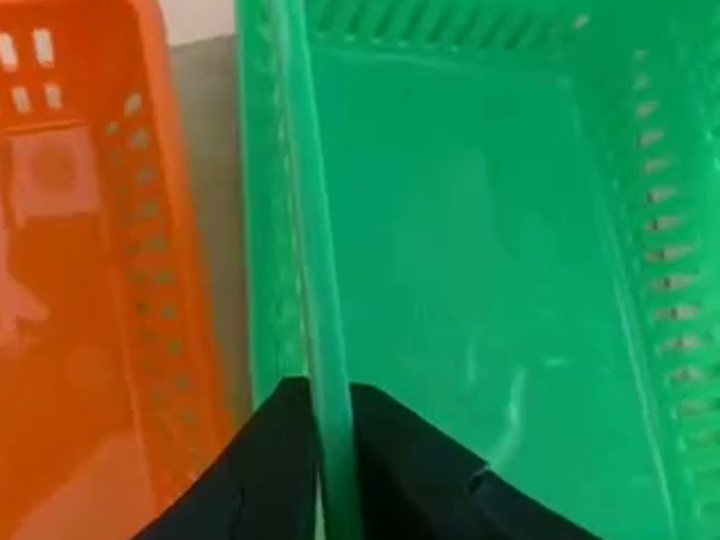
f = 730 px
(1) From where the camera stands, is the spot at (205, 138) or the spot at (507, 203) closer?
A) the spot at (507, 203)
B) the spot at (205, 138)
Solution: A)
(2) How far does the green basket at (563, 208) lie from the point of view of this shot?
A) 39.8 centimeters
B) 22.9 centimeters
Solution: B)
(3) Let me know the depth of the spot at (595, 237).
A) 4.9 centimeters
B) 10.6 centimeters
C) 23.1 centimeters
D) 50.3 centimeters
Solution: C)
(4) Could you estimate how far the spot at (7, 538) is from the camera?
A) 25.4 centimeters
B) 7.4 centimeters
C) 16.8 centimeters
D) 11.2 centimeters
Solution: A)
(5) Estimate the distance between the camera and the spot at (523, 457).
A) 12.4 centimeters
B) 20.6 centimeters
C) 7.5 centimeters
D) 4.5 centimeters
Solution: B)
(6) How far away from the viewer does the spot at (687, 520) sit?
A) 10.1 centimeters
B) 21.4 centimeters
Solution: B)
(7) Give the depth of the spot at (608, 284) relative to the camera.
A) 6.4 centimeters
B) 12.1 centimeters
C) 22.9 centimeters
Solution: C)
(8) What distance separates the spot at (595, 237) from the green basket at (563, 208)?
A) 7.7 centimeters
B) 1.3 centimeters
C) 2.4 centimeters
D) 4.3 centimeters
Solution: B)
